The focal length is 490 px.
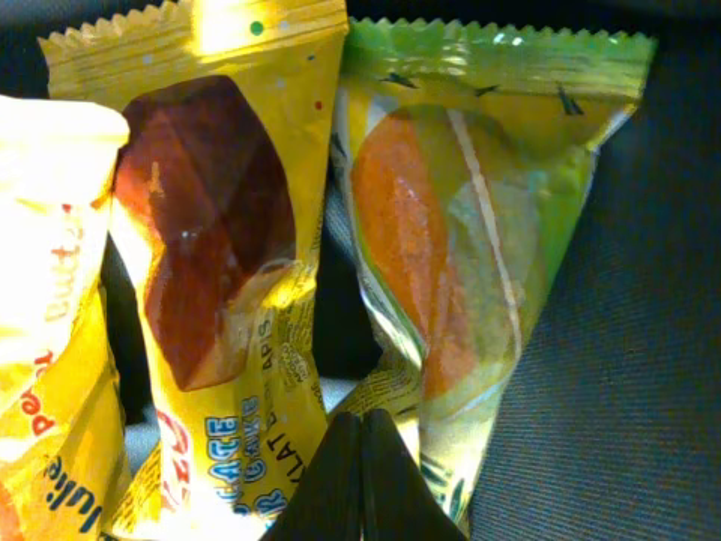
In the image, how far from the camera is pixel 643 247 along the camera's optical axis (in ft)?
0.255

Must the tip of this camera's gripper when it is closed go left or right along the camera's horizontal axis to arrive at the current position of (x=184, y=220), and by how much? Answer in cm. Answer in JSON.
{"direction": "left", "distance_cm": 2.5}

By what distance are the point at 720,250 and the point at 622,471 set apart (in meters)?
0.040

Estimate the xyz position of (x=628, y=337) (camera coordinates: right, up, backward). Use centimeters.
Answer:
(4.4, -1.1, -8.1)

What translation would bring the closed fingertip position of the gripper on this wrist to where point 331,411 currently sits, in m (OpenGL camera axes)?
(-0.005, 0.004, -0.012)

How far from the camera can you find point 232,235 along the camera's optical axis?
7.5 cm

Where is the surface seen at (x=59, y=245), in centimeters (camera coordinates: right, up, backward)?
(-4.5, 0.4, -7.1)

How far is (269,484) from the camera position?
0.089 meters

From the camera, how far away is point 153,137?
0.072 meters

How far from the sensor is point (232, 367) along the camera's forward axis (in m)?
0.079

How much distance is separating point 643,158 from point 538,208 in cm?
1.7

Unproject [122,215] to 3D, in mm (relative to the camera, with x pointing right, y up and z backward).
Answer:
(-37, 8, -74)

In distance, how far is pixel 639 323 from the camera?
0.261 ft

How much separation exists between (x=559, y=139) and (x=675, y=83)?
1.8 centimetres

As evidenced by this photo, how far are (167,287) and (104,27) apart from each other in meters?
0.044

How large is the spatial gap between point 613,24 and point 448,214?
39 mm

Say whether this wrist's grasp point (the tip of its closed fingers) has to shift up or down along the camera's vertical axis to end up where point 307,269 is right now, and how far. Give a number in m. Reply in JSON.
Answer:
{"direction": "up", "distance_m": 0.035}

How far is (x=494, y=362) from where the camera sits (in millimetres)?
87

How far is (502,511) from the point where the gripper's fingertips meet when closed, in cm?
3.9

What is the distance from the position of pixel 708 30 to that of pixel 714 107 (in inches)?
0.46

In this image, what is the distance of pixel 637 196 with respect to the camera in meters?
0.078

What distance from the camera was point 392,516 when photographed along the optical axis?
0.060 m
